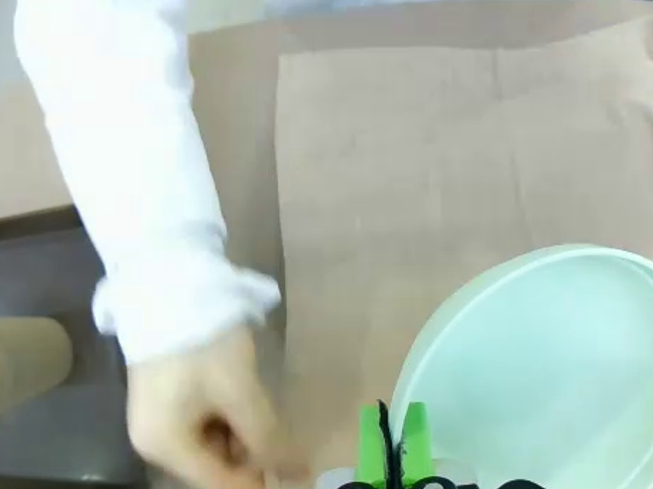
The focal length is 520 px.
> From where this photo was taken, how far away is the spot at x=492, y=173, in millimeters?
451 mm
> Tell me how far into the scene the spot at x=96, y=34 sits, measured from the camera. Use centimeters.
26.5 cm
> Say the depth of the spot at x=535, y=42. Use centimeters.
47.2 cm
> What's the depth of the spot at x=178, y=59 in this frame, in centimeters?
29.3 cm
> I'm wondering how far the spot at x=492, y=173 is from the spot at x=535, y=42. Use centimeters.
15.7 cm
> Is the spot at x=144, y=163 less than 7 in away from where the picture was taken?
no
